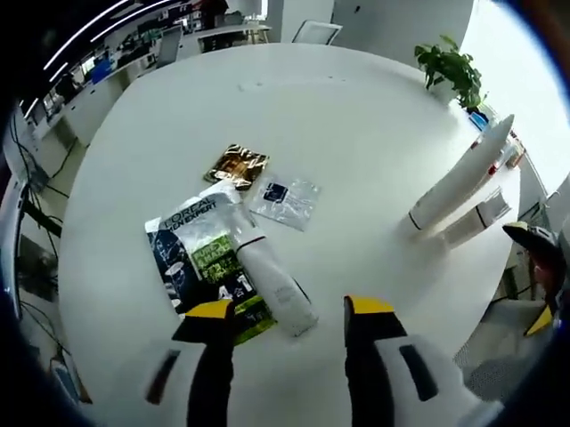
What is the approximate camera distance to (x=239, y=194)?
205mm

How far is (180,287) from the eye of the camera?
15.1 centimetres

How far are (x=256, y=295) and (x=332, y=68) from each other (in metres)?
0.635

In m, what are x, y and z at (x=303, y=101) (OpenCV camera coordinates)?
(0.028, -0.213, 0.314)

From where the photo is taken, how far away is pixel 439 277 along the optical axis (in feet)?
0.558

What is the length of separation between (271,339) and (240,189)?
0.529ft

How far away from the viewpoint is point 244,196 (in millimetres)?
205

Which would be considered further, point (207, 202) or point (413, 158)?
point (413, 158)

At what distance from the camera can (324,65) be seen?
460mm

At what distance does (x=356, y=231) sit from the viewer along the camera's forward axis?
194mm

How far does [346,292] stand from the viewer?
164mm

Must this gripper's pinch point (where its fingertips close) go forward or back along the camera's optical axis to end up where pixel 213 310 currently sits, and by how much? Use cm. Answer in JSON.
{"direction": "back", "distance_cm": 3.9}

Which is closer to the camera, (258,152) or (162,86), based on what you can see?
(258,152)

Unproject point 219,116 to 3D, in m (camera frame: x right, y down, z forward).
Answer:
(-0.120, -0.170, 0.281)

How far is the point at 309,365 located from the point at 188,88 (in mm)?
576

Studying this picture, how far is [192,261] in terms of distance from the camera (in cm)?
16.4

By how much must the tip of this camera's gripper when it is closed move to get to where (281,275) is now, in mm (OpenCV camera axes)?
(-3, -2, 18)

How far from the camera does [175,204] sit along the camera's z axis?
197 millimetres

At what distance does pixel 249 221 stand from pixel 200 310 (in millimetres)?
96

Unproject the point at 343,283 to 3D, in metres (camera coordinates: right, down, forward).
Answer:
(0.053, 0.068, 0.167)

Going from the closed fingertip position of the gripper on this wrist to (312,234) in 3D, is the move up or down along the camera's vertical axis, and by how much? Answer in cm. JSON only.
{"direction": "up", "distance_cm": 2.9}

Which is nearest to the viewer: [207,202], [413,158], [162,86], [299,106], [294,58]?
[207,202]

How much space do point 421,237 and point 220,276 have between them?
23.8 centimetres

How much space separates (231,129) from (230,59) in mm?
481

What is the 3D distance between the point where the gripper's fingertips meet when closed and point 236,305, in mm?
60

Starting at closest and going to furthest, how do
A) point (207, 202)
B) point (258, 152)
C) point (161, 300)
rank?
point (161, 300), point (207, 202), point (258, 152)

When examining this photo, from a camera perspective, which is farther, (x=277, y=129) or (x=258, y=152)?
(x=277, y=129)
